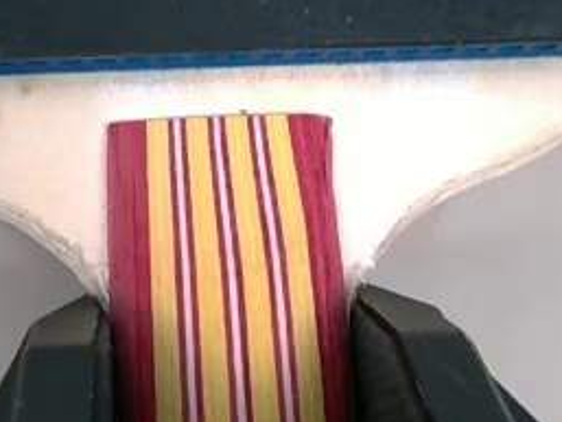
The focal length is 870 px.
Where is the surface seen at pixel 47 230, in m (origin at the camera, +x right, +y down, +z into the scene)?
(-0.026, 0.002, 0.092)

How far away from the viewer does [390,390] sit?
0.074 metres

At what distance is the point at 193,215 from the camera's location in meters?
0.088

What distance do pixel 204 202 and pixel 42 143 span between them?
0.021 m

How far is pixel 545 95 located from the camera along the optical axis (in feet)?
0.350

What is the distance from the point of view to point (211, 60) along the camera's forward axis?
3.90 inches

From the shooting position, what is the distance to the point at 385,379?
7.5cm

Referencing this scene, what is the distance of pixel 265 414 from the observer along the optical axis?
8.1 cm

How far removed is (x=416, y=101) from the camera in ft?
0.335

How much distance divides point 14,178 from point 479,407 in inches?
2.12

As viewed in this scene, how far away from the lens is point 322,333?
0.084 m

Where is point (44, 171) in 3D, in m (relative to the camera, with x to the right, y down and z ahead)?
(-0.026, -0.004, 0.093)

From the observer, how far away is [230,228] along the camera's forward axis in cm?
8.8

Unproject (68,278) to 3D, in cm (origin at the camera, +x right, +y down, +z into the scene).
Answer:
(-2.4, 0.8, 9.7)

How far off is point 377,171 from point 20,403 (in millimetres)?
49

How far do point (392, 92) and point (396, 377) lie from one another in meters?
0.040

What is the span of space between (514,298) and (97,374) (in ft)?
0.218

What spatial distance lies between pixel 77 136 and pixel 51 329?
0.089ft
